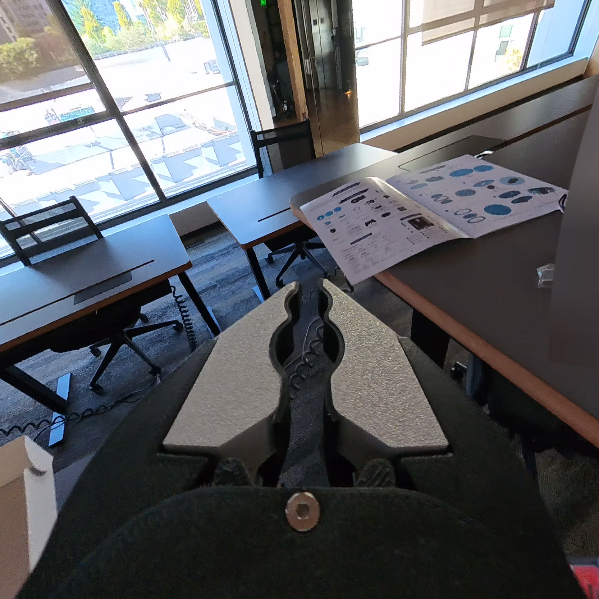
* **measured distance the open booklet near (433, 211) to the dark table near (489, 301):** 0.7 ft
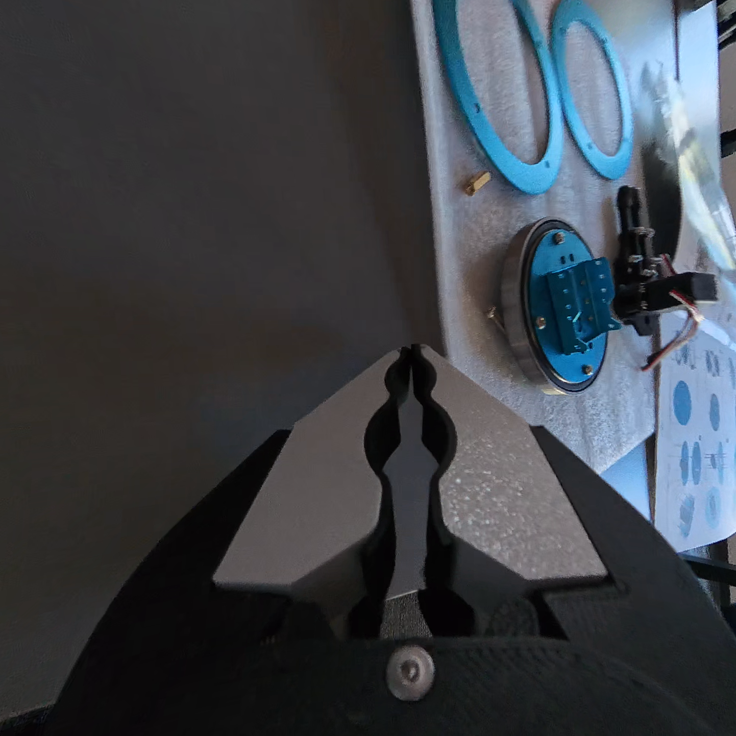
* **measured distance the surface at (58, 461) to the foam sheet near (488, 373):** 0.5 ft
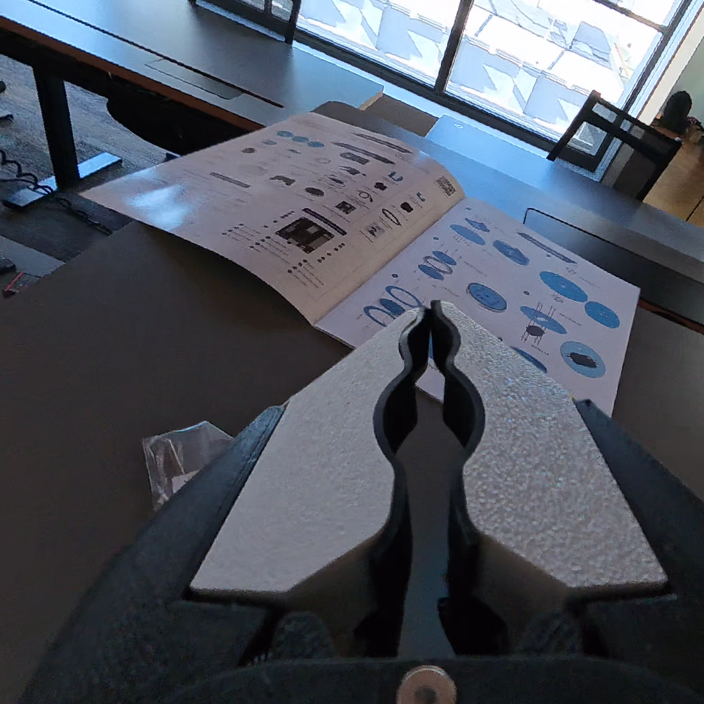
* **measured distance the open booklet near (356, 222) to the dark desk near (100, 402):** 0.8 ft
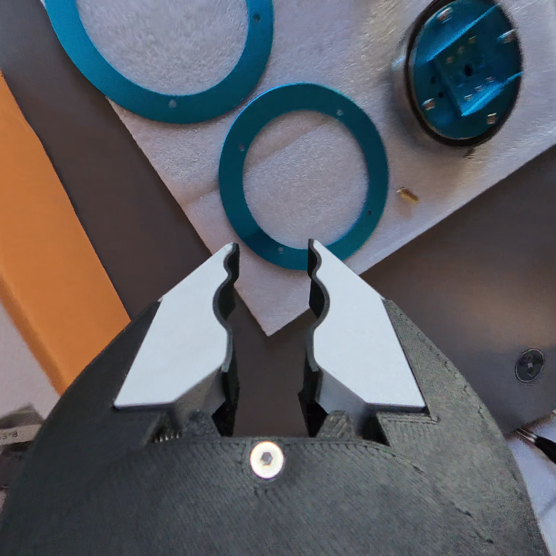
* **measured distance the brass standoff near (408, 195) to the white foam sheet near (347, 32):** 0.4 ft
